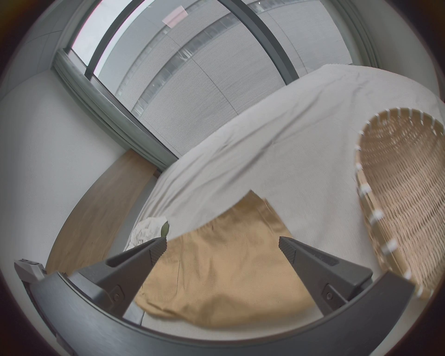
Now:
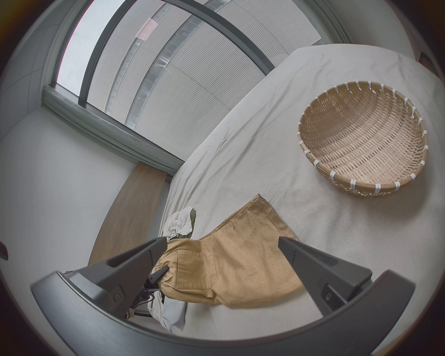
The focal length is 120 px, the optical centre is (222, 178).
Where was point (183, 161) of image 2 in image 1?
[176, 158]
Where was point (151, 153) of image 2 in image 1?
[144, 142]
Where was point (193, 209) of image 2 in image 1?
[167, 222]
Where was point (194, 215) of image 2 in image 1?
[166, 231]
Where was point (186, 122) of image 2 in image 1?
[189, 116]
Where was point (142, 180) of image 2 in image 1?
[127, 169]
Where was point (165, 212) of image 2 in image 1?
[142, 211]
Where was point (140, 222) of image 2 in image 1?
[113, 216]
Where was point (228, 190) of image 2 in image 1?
[213, 215]
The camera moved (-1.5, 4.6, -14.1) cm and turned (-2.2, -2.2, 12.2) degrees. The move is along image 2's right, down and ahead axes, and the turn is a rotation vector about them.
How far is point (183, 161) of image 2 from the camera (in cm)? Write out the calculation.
In image 1: (176, 158)
Lens distortion: small
Without the rotation = (176, 158) rotated by (2.2, 2.2, -12.2) degrees = (177, 163)
Parallax in x = 177 - 183 = -6 px, too small to triangulate
Depth ≈ 141.1 cm
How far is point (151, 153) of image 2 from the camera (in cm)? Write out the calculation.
In image 1: (144, 142)
Lens distortion: too large to triangulate
Depth ≈ 122.2 cm
